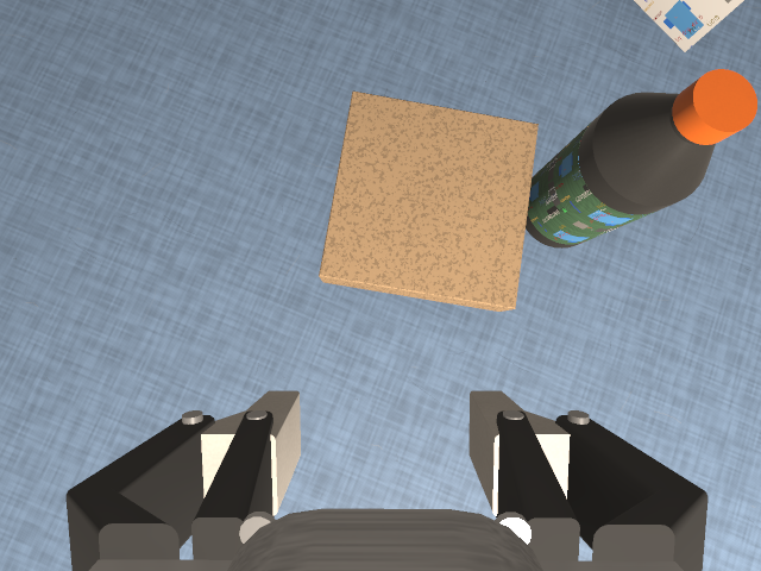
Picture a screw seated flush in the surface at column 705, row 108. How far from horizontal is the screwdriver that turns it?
approximately 90 degrees
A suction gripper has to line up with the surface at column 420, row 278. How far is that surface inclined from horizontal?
approximately 0 degrees
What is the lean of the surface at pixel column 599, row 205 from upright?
approximately 0 degrees
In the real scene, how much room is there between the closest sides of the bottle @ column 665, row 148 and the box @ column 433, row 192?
approximately 0.5 centimetres
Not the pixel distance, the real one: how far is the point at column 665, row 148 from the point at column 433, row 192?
approximately 14.4 centimetres
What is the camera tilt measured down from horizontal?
approximately 83 degrees
